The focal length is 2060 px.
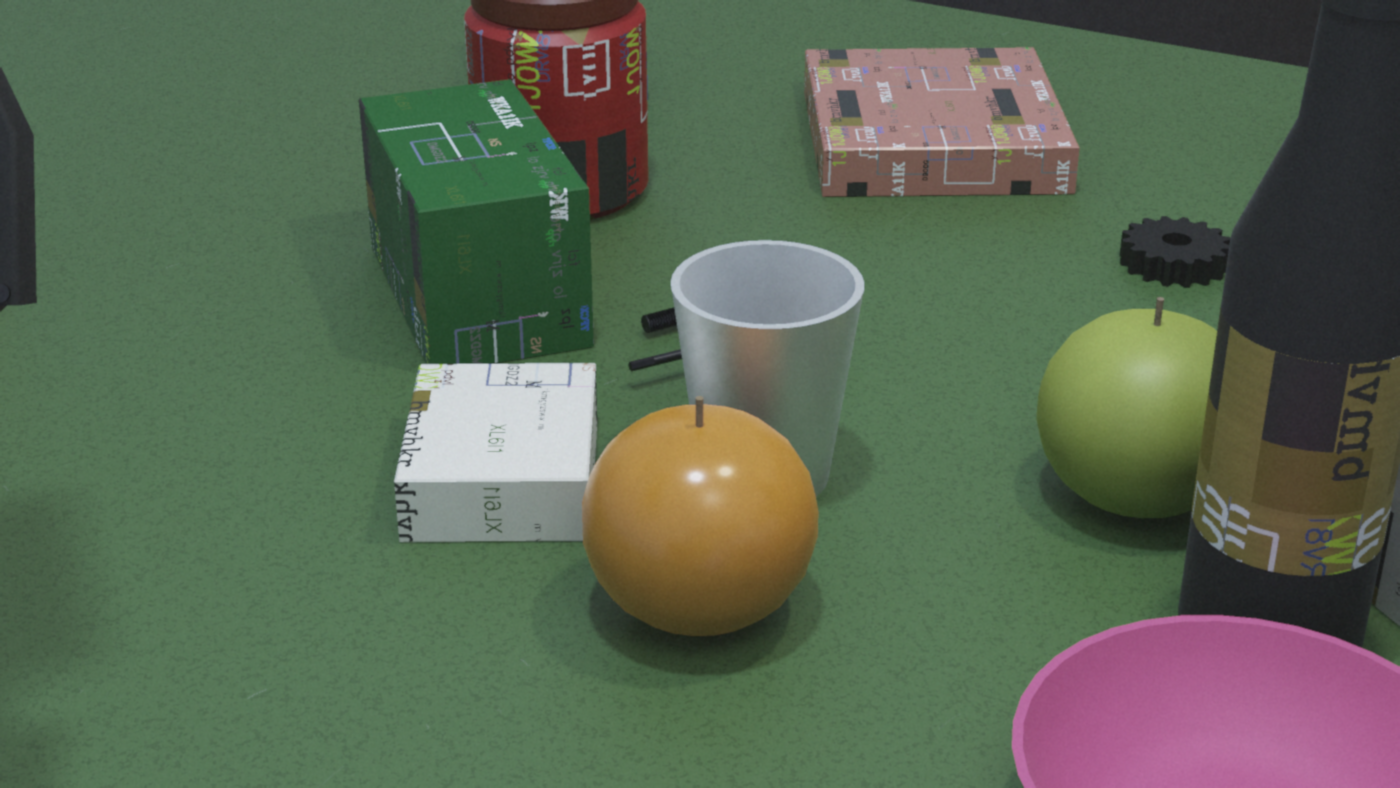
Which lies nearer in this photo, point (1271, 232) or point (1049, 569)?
point (1271, 232)

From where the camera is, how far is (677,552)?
635 millimetres

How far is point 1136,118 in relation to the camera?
105.5cm

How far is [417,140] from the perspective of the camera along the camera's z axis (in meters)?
0.849

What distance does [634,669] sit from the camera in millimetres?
661

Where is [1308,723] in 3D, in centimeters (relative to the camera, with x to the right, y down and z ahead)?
(18.2, 9.9, 61.6)

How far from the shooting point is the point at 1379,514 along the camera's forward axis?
634 millimetres

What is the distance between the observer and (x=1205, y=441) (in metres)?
0.646

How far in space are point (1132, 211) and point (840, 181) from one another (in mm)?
136

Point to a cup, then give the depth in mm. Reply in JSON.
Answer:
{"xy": [771, 357], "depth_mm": 699}

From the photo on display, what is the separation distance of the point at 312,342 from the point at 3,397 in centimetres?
12.3

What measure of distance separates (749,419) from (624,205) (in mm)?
313

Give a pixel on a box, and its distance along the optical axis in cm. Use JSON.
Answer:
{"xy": [937, 123], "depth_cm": 98.6}

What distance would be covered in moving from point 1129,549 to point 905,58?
0.412 meters

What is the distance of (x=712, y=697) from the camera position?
64.8 centimetres

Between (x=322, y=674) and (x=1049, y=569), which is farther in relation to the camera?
(x=1049, y=569)

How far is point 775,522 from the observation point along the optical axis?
25.24 inches

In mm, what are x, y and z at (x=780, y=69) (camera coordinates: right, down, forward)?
(44, -176, 1115)

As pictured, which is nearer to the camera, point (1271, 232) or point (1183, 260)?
point (1271, 232)
